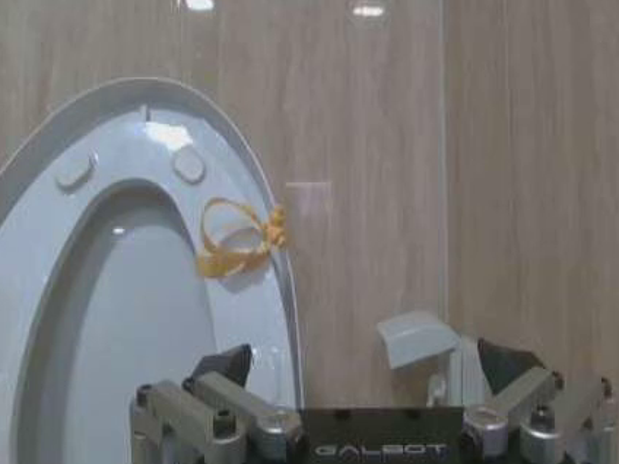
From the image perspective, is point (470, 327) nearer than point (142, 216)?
No

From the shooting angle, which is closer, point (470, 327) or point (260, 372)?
point (260, 372)

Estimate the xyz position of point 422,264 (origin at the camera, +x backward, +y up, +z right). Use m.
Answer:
(-0.861, -0.045, 0.210)

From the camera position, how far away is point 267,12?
860 millimetres

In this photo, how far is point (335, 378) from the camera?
84.3 cm

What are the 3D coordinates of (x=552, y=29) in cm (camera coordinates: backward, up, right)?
(-56.1, 19.0, 30.4)

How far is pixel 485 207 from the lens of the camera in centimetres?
77.3

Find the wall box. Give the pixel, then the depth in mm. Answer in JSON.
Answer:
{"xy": [413, 339], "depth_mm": 734}

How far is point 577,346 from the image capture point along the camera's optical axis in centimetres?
52.8

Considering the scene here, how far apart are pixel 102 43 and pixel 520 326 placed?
76.2 centimetres

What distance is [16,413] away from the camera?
1.633ft

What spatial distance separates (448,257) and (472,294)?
7.4cm

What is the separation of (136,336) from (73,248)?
4.02 inches

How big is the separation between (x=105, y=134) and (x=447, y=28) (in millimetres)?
626

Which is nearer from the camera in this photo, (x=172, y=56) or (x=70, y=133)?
(x=70, y=133)

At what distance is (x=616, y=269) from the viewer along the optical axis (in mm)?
456

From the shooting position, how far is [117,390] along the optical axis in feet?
1.85

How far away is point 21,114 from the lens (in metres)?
0.82
